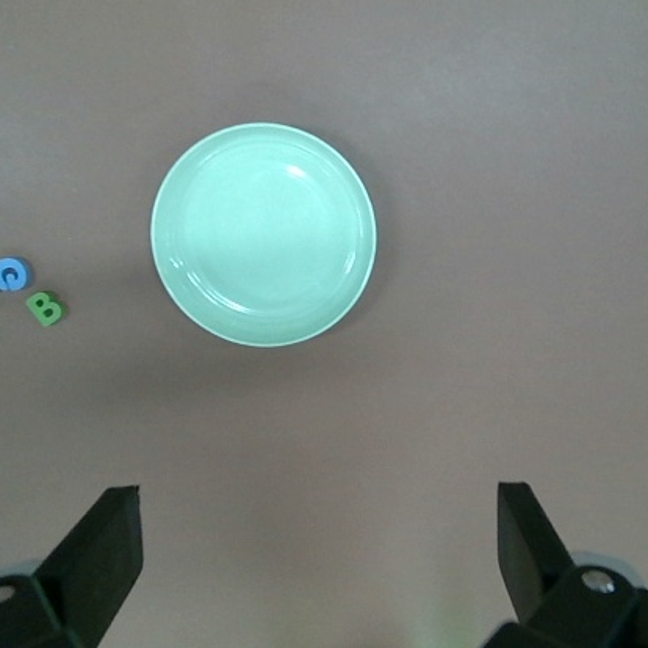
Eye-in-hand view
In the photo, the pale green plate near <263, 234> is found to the left of the gripper.
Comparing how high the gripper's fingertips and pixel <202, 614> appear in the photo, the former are higher.
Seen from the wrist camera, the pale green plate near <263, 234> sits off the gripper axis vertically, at 51 mm up.
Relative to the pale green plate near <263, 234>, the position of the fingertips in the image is lower.
